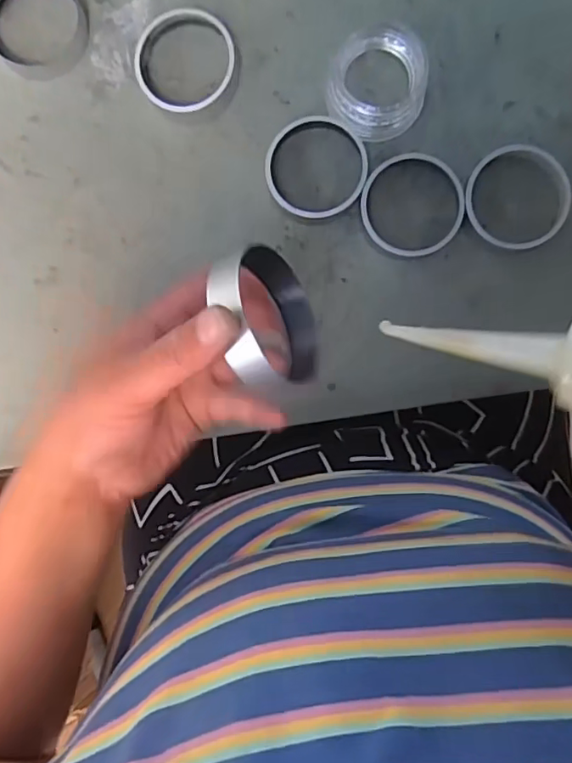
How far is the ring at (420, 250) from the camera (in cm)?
37.1
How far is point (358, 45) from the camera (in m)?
0.35
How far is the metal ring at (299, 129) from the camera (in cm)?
37.3
